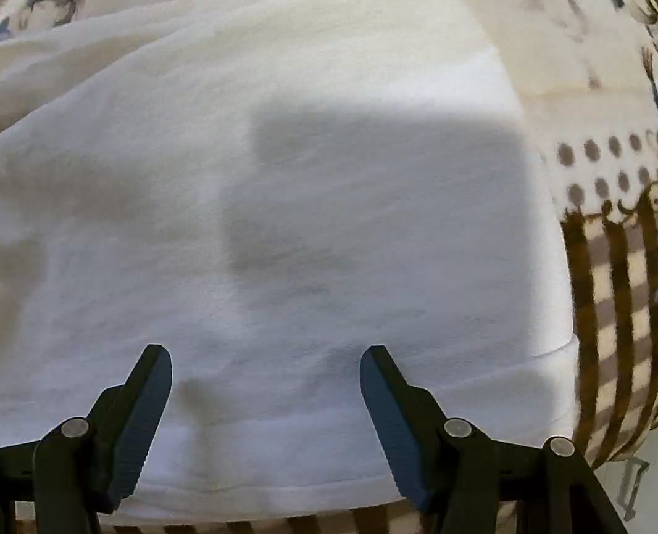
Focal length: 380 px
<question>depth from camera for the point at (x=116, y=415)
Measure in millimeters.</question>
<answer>I'd estimate 75 mm.</answer>
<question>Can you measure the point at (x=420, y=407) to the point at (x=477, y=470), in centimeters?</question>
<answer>It comes to 2.8 cm.</answer>
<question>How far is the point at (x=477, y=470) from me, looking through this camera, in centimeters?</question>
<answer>About 6.2 cm.</answer>
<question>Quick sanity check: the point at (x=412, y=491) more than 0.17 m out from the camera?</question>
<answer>No.</answer>
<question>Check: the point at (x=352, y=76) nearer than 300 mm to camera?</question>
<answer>Yes.</answer>
